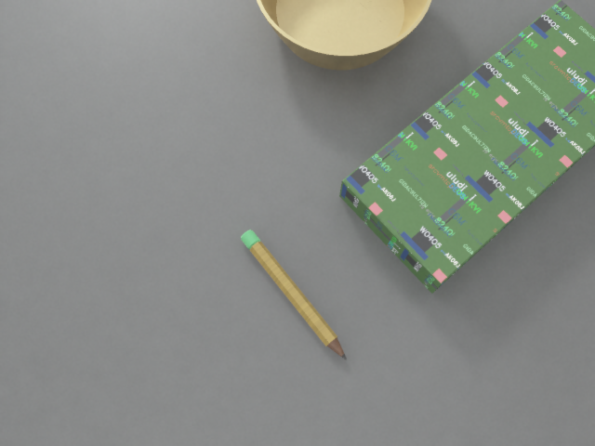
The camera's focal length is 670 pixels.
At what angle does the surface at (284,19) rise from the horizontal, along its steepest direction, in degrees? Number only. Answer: 0
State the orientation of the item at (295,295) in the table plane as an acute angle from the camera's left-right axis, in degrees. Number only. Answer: 52
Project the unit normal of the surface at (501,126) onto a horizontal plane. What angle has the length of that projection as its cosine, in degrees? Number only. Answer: 90
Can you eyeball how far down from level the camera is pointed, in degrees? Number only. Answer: 72
